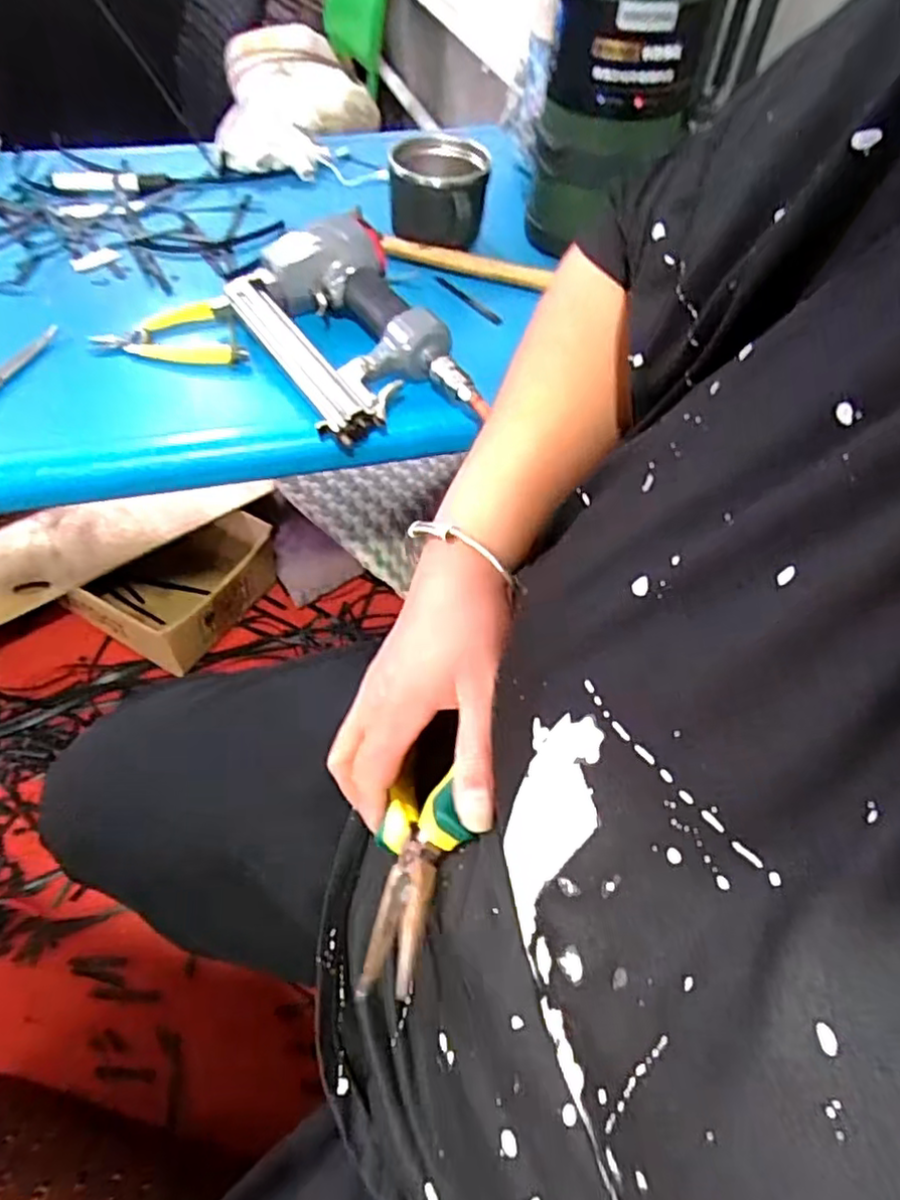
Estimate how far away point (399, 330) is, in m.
0.547
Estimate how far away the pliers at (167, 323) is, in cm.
60.4
